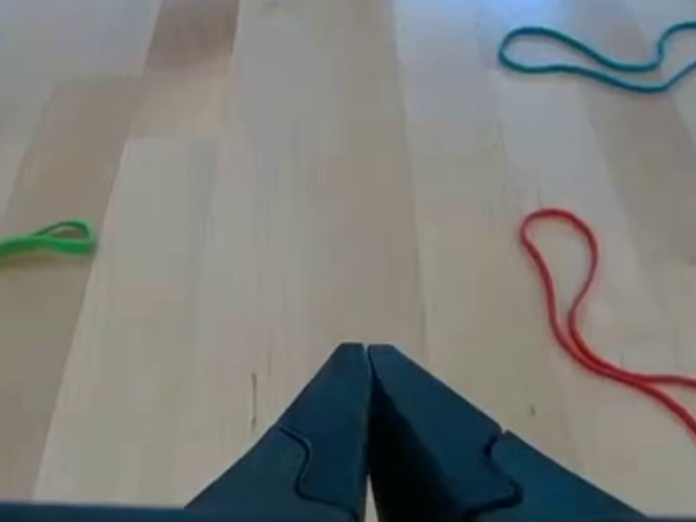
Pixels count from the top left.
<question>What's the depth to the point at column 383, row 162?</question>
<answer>About 0.318 m</answer>
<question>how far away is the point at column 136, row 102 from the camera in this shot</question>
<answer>About 0.335 m</answer>
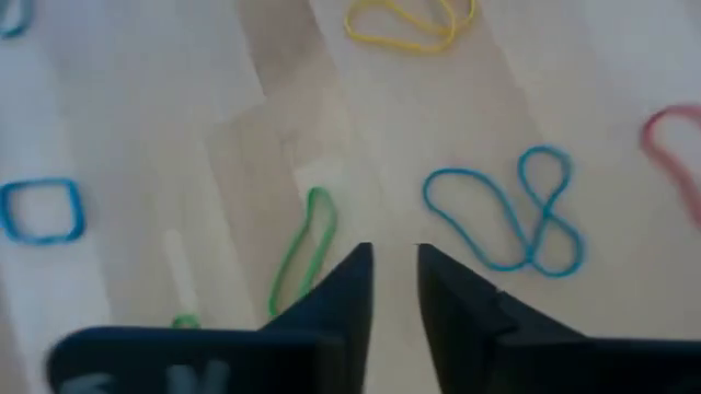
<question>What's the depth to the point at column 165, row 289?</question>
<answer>About 0.218 m</answer>
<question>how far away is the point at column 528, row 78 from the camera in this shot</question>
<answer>About 0.199 m</answer>
